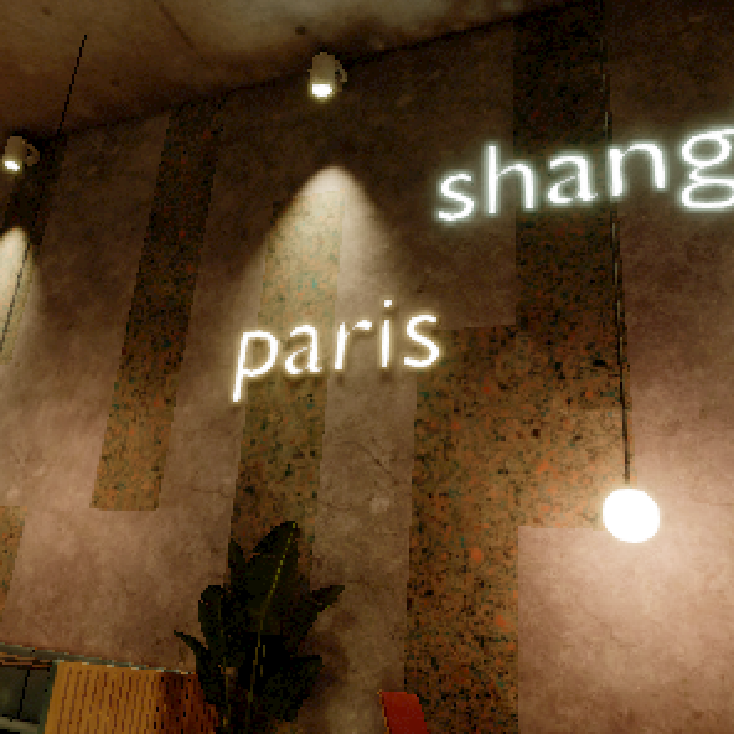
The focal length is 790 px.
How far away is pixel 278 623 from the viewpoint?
12.0ft

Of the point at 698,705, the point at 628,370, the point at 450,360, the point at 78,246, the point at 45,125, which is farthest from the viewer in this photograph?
the point at 45,125

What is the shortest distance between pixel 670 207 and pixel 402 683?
2588 mm

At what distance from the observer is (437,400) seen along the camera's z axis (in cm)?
416

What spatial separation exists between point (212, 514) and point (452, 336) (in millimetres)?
1627

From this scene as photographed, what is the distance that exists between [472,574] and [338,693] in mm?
833

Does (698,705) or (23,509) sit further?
(23,509)

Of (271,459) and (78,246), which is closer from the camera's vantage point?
(271,459)

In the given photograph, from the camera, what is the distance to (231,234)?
16.6 feet

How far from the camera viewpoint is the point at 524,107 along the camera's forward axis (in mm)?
4600

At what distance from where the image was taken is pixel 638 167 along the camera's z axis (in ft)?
13.9

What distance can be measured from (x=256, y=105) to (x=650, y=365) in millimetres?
3133

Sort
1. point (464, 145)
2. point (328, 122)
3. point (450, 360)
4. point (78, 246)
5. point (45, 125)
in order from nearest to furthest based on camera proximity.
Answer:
point (450, 360)
point (464, 145)
point (328, 122)
point (78, 246)
point (45, 125)

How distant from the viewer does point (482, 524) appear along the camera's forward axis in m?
3.87

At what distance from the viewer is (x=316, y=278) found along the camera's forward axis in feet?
15.4

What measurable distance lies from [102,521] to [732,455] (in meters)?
3.27

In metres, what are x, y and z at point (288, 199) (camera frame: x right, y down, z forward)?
(-0.52, -1.08, 4.98)

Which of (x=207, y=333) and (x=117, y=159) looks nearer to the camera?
(x=207, y=333)

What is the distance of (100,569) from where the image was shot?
177 inches

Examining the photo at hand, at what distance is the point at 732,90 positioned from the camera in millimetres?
4203

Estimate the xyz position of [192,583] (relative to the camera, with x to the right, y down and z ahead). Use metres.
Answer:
(-0.96, 1.16, 4.26)

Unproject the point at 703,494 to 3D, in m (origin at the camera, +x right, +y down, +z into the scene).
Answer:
(1.36, 0.51, 3.61)

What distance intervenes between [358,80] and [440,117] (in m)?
0.71
